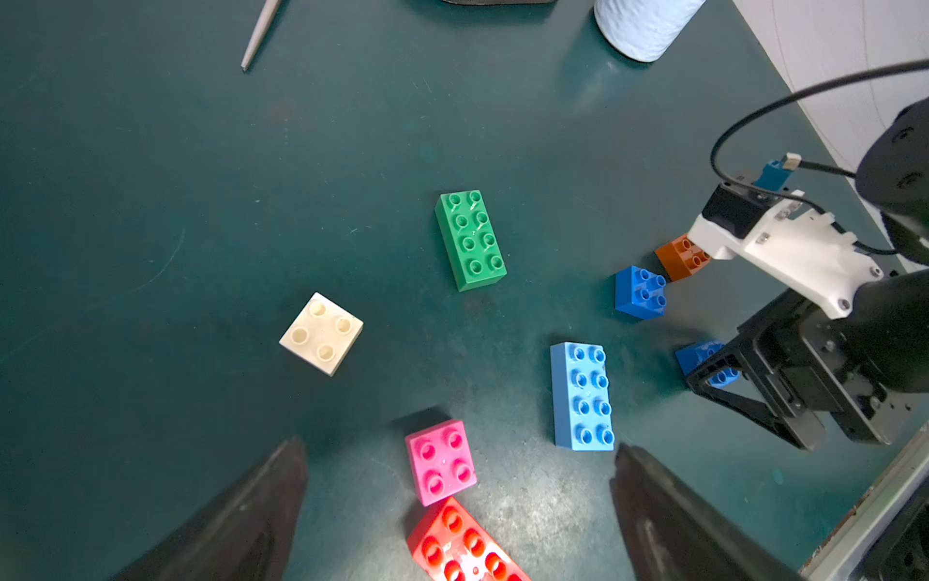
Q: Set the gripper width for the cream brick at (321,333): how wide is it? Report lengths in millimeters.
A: My estimate is 32 millimeters.
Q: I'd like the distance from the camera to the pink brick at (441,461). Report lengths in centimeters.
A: It's about 17.5 centimeters away.
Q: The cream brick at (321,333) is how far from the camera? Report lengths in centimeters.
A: Estimated at 17.7 centimeters.
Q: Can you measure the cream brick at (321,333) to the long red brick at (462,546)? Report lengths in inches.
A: I'd say 5.0 inches.
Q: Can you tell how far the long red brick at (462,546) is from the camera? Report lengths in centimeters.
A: Around 16.7 centimeters.
